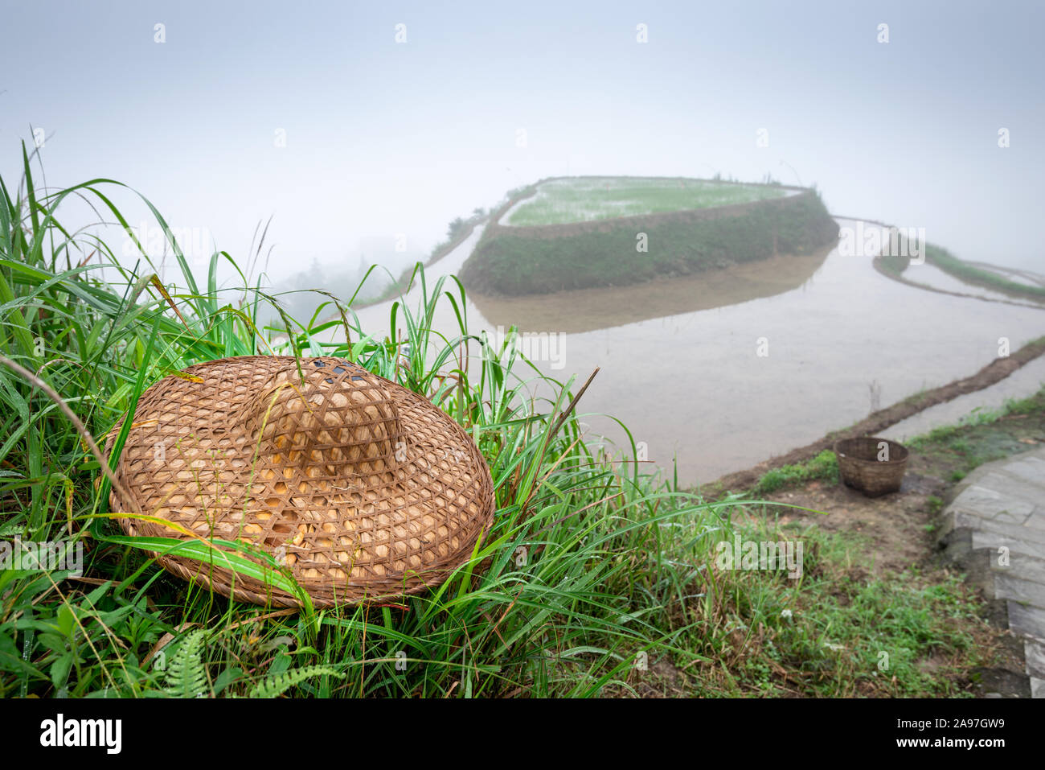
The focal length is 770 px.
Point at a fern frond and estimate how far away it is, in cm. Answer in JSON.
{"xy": [291, 680], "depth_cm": 74.4}
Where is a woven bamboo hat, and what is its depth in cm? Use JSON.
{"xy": [304, 475], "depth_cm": 96.4}
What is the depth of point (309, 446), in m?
0.97
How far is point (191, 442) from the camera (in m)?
0.98
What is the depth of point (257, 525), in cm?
89.6
